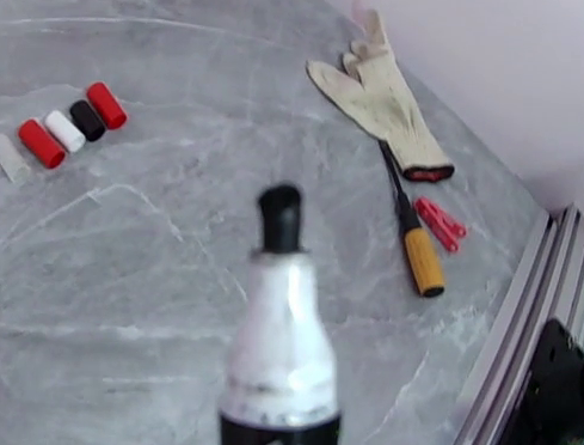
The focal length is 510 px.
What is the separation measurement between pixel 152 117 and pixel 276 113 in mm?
109

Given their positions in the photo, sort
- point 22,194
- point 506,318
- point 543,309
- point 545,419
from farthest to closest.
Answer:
point 543,309, point 506,318, point 545,419, point 22,194

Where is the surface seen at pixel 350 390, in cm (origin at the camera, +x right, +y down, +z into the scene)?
(3.9, 11.0, 31.9)

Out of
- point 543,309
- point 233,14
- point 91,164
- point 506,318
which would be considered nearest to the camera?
point 91,164

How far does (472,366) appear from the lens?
14.72 inches

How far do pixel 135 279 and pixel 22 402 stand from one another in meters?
0.104

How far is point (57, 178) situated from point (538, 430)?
417mm

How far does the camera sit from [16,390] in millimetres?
234

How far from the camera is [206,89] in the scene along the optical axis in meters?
0.407

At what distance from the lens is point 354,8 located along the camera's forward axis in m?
0.605

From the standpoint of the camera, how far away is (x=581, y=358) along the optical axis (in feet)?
1.403

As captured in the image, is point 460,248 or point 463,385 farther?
point 460,248

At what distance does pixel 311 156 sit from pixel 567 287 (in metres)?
0.318

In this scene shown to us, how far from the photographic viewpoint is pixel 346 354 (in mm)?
333

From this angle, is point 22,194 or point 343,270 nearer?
point 22,194

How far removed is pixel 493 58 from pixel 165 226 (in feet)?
1.442

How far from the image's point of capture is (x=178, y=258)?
0.319 meters

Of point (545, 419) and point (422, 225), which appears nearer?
point (545, 419)

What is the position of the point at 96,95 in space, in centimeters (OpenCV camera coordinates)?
(-14.3, -9.7, 34.2)

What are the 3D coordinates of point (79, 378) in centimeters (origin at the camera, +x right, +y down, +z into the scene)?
(-12.0, 8.5, 25.4)

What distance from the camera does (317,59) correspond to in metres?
0.491

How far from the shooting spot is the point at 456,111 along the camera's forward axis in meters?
0.603

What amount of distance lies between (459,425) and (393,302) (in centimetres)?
10.8
